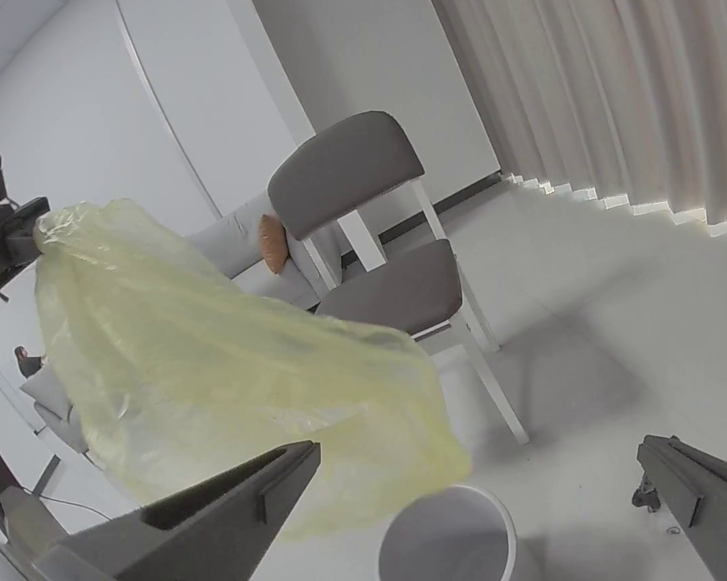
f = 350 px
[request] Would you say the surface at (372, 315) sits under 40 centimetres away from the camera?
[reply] No.
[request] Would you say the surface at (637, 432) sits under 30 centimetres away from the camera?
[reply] No.
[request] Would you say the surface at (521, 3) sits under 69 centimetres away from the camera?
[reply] No.
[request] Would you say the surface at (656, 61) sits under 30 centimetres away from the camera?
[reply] No.
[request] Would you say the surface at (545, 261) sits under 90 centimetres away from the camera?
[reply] No.
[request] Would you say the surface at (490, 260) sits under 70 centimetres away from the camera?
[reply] No.
